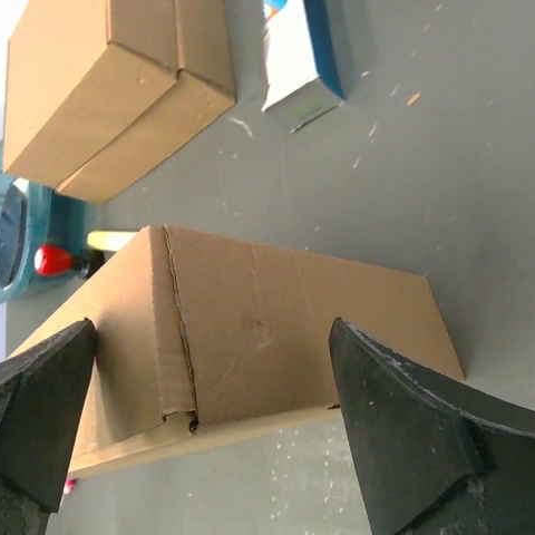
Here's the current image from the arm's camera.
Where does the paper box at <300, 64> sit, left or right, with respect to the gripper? The paper box at <300, 64> is positioned to the gripper's right.
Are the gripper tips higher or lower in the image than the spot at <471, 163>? The gripper tips are lower in the image.
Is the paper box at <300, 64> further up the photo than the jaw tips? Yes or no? Yes.
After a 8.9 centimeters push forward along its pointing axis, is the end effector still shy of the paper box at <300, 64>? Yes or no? Yes.
